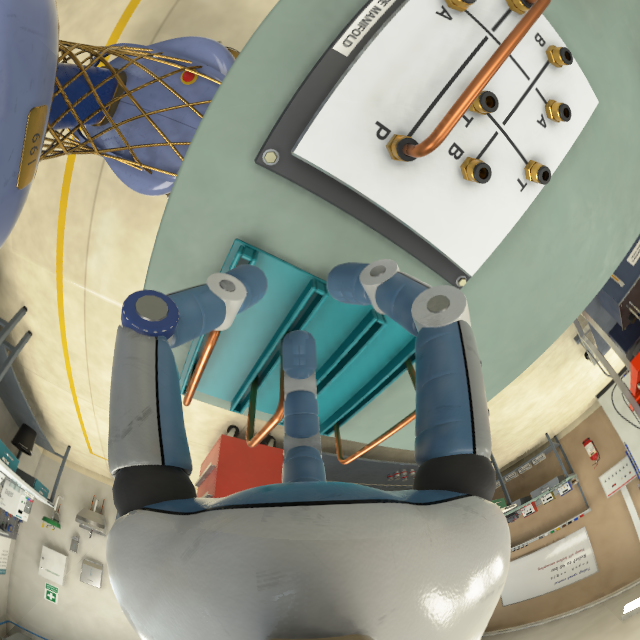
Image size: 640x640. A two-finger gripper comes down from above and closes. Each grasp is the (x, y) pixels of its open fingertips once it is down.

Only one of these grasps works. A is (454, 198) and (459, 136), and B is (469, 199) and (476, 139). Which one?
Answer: B

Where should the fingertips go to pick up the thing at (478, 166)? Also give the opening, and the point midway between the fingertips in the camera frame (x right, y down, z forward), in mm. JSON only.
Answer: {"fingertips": [[465, 194], [477, 145]], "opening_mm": 40, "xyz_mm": [112, -111, 166]}

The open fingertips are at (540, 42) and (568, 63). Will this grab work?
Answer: Yes

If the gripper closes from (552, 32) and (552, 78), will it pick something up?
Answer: Yes

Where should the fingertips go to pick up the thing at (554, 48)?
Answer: [[547, 34], [561, 78]]

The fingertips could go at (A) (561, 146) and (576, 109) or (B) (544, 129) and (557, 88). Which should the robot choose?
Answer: B

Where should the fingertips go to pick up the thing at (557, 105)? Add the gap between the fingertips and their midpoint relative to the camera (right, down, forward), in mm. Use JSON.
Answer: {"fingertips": [[551, 87], [555, 133]], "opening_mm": 42, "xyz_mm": [193, -173, 126]}

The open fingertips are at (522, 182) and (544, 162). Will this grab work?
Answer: Yes

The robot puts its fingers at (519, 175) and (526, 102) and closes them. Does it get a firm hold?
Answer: No

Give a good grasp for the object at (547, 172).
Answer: [[529, 191], [537, 149]]

